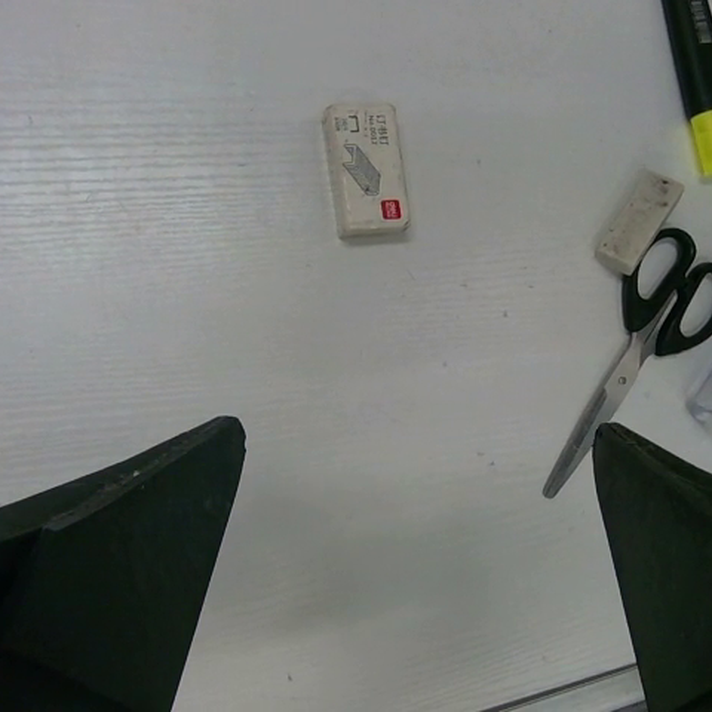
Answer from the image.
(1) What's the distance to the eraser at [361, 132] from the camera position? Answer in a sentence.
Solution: Its depth is about 24.6cm.
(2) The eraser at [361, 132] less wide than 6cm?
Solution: Yes
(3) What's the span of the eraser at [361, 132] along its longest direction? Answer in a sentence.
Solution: It's about 5.6cm long.
